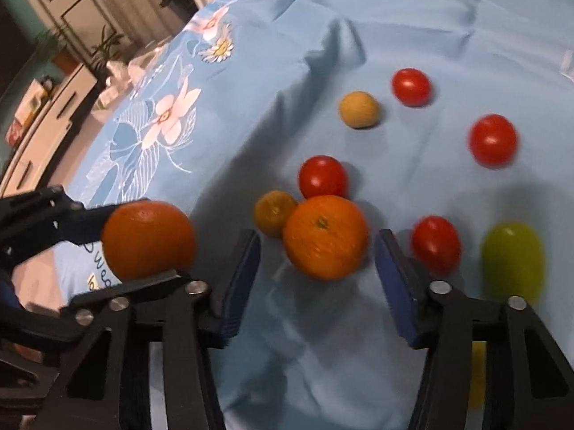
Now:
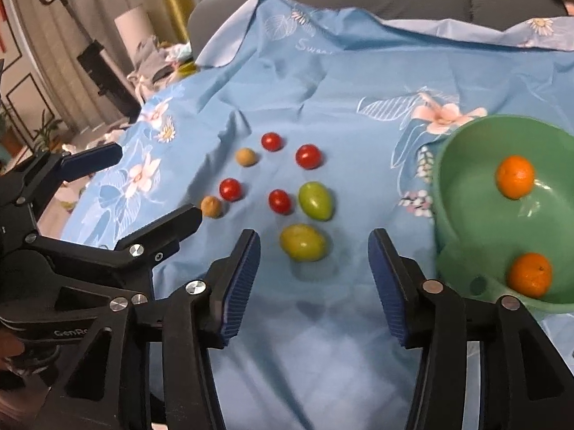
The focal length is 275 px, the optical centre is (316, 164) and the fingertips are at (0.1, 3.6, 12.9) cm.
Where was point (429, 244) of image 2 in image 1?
out of view
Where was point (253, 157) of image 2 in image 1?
[374, 112]
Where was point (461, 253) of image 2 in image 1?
out of view
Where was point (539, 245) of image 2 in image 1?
out of view
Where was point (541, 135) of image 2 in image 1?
out of view
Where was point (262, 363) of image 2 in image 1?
out of view
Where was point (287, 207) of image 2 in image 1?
[452, 254]
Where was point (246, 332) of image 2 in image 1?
out of view
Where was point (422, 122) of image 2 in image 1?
out of view
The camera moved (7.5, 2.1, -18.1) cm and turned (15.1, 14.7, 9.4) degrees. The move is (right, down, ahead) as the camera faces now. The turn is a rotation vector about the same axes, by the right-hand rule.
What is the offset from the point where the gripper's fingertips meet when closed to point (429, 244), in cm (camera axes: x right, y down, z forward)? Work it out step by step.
In image 1: out of view, so can't triangulate
Depth ~ 20.2 cm
Right of the camera ~ 9.1 cm
Down from the camera ~ 6.5 cm
From the fingertips = (right, down, depth) - fingertips = (9.1, 6.5, 20.2) - (0.1, 3.6, 12.9) = (9.0, 2.9, 7.3) cm
If I closed now, would that point be between the fingertips? no
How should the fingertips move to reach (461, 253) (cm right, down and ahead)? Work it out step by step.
In image 1: out of view, so can't triangulate
Depth ~ 14.7 cm
Right of the camera ~ 9.0 cm
Down from the camera ~ 5.5 cm
From the fingertips = (right, down, depth) - fingertips = (9.0, 5.5, 14.7) - (0.1, 3.6, 12.9) = (8.9, 1.9, 1.8) cm
If I closed now, would that point be between the fingertips? no
